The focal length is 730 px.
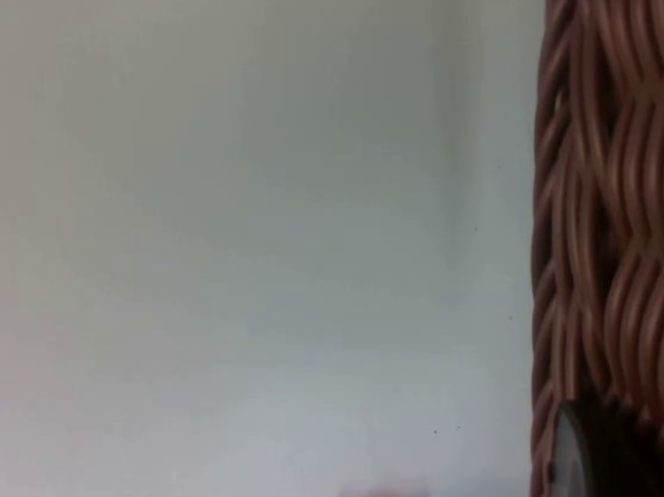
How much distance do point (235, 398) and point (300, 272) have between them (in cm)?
6.1

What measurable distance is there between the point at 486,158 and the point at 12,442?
238 mm

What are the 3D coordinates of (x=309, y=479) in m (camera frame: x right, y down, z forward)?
(-0.010, 0.105, 0.334)

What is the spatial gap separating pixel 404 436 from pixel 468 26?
0.20 metres

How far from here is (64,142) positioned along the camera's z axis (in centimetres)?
28.0

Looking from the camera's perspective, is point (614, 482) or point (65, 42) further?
point (65, 42)

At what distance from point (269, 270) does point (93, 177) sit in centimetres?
8.0

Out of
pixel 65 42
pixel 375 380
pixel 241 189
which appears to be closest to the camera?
pixel 65 42

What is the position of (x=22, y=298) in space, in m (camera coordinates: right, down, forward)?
(-0.116, 0.019, 0.280)

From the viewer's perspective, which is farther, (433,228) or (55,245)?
(433,228)

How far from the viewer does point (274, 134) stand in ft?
1.02

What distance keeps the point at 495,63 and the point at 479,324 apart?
0.13m

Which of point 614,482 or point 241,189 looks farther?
point 241,189

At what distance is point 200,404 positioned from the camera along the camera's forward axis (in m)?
0.31

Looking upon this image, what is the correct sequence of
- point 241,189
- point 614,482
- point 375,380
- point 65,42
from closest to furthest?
1. point 614,482
2. point 65,42
3. point 241,189
4. point 375,380

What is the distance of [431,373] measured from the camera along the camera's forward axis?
353 mm

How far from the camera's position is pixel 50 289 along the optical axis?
283 mm

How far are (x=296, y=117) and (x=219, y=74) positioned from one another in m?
0.04

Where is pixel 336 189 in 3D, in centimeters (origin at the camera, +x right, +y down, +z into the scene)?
(0.2, -2.6, 32.4)

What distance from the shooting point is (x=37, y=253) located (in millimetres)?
280

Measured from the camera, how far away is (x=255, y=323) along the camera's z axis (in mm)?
316

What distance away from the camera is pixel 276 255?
316 mm

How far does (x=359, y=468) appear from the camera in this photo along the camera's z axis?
1.126 feet
